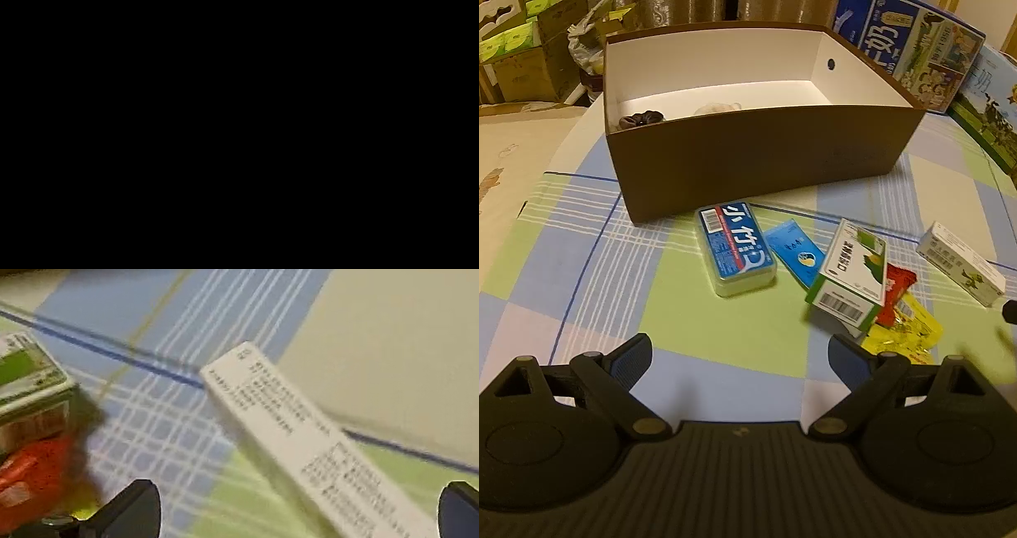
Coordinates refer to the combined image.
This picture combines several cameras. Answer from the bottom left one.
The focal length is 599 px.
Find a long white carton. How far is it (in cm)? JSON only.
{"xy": [332, 476], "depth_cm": 20.4}
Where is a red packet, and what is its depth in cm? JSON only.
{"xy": [21, 487], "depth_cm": 21.9}
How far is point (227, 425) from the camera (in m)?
0.246
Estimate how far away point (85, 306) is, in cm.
31.4
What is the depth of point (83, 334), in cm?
30.2
